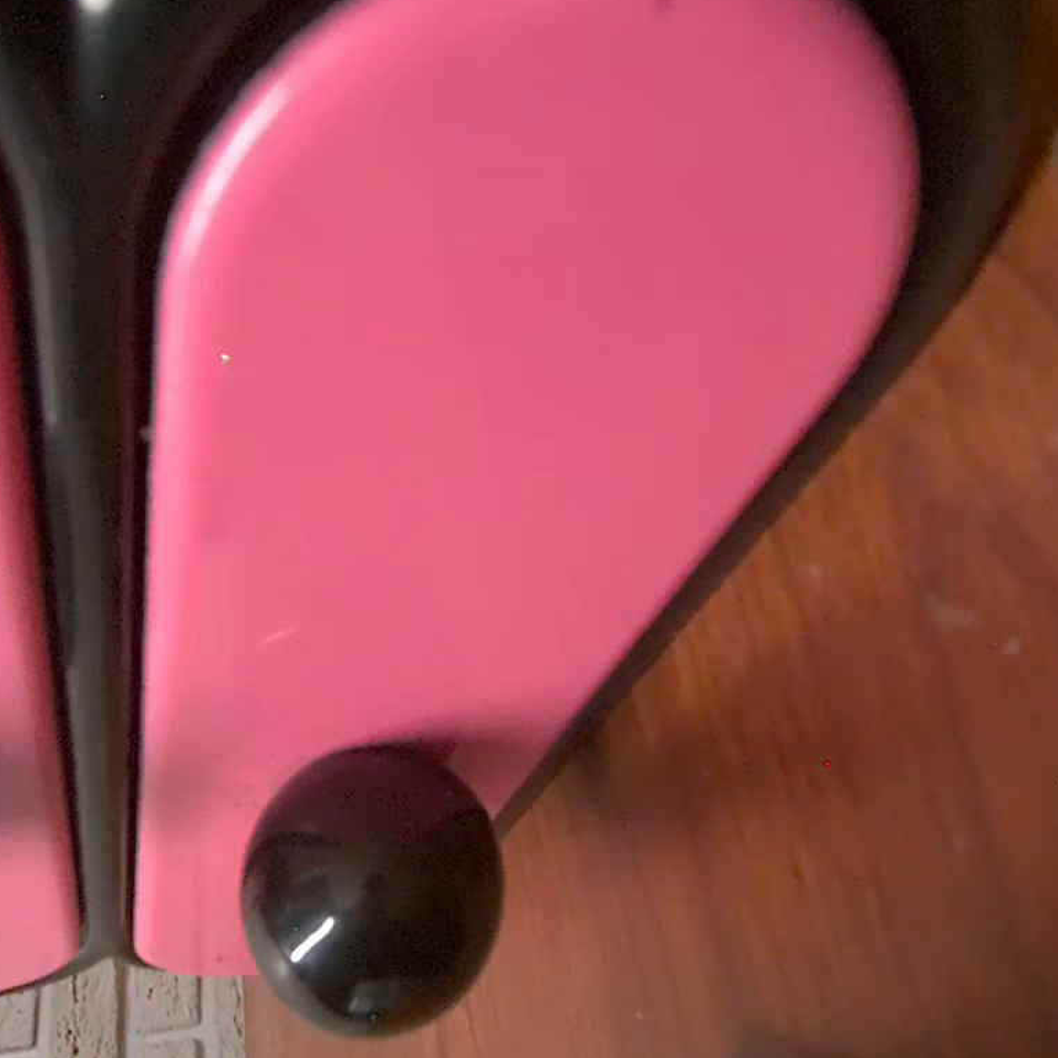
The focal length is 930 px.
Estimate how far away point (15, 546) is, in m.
0.071
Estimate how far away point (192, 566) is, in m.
0.074
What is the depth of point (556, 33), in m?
0.048
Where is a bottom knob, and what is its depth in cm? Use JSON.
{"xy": [369, 859], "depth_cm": 9.5}
